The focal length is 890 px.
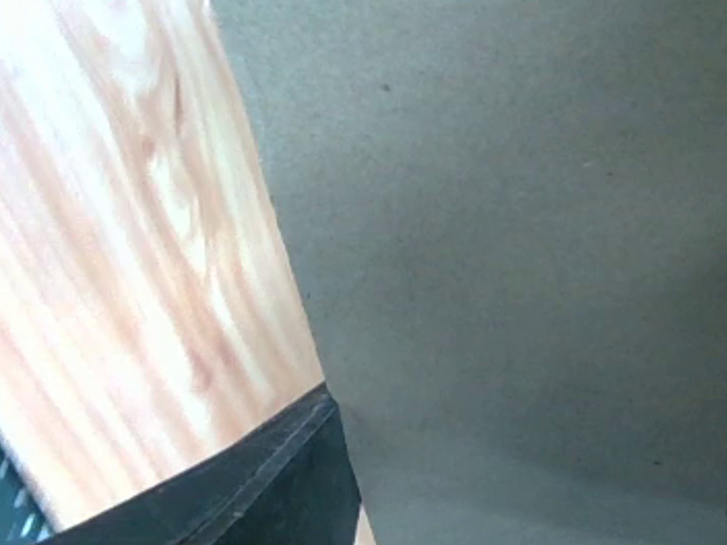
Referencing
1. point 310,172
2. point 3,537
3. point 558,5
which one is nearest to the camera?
point 558,5

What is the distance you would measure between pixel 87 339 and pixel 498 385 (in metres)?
0.202

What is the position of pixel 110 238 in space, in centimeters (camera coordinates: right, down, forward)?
(-7.4, -1.0, 29.1)

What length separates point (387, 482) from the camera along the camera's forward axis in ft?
0.438

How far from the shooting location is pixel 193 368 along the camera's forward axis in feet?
0.991

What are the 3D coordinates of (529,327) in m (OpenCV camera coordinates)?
(0.021, 0.007, 0.110)

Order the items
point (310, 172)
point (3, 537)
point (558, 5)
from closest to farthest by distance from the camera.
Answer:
point (558, 5) < point (310, 172) < point (3, 537)

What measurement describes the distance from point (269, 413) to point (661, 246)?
8.99 inches

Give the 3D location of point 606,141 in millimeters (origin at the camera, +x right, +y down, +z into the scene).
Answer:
(26, -14, 94)

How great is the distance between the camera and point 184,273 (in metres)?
0.298

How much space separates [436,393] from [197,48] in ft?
0.654

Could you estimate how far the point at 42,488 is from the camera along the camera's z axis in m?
0.293

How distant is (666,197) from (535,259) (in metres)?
0.018

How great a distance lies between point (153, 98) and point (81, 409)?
0.322ft

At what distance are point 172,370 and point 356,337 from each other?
190mm

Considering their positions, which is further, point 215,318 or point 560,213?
point 215,318

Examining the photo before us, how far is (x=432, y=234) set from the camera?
108 mm

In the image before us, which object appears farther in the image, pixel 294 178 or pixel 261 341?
pixel 261 341

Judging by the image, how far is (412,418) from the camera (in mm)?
125

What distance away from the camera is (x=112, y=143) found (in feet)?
0.945

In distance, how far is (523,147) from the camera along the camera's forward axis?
0.097 m

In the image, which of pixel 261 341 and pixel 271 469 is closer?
pixel 271 469

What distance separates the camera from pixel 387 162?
0.103m
